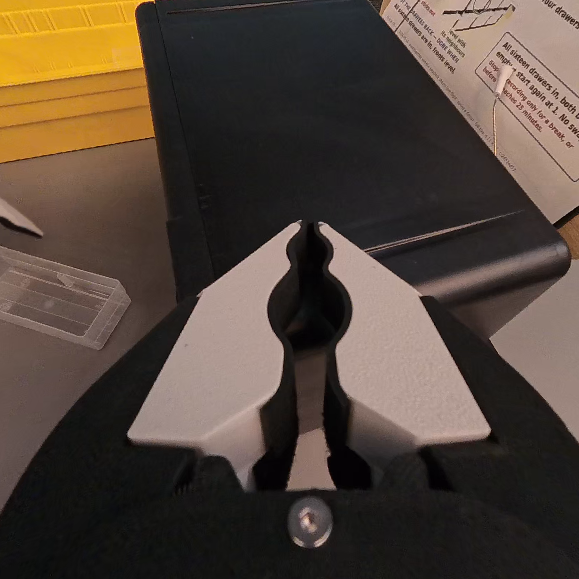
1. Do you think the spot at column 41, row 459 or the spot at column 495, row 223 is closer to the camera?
spot at column 41, row 459
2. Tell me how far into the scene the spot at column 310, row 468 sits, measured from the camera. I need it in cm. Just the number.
31.2
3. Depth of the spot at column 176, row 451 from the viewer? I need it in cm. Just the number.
6.7
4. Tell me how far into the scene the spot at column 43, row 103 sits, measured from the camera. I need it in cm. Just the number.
41.1
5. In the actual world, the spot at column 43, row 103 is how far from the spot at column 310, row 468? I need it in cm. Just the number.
45.3
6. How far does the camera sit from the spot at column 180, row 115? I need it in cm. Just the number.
19.2
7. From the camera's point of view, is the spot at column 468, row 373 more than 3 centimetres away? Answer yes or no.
Yes
